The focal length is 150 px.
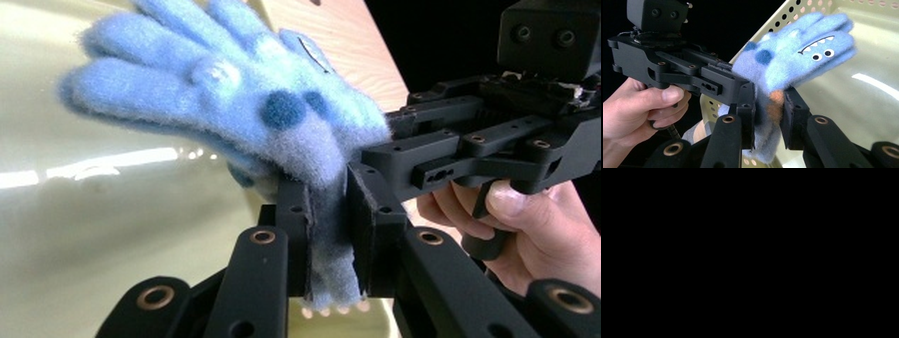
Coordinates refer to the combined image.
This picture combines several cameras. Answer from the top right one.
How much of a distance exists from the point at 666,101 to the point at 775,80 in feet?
0.351

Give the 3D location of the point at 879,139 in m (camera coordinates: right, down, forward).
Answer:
(0.134, 0.057, 0.157)

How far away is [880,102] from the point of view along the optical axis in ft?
0.558

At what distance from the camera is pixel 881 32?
20.3 cm

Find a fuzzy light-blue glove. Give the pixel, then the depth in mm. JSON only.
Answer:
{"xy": [798, 57], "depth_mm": 90}

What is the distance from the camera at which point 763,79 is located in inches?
3.79

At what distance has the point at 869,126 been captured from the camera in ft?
0.547

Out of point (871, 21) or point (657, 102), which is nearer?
point (657, 102)

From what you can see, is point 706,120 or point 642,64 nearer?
point 642,64

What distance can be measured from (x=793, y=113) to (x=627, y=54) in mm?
148

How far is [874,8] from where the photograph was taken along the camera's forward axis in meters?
0.213

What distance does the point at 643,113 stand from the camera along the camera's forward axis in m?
0.157

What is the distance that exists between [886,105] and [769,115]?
159 mm

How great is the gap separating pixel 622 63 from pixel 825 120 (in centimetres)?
17.3

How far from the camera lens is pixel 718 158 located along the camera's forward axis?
0.150 ft

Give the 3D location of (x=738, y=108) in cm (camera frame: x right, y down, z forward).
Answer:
(-0.6, 1.1, 7.0)

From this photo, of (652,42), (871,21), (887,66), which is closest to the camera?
(652,42)

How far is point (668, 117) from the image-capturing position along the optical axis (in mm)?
183
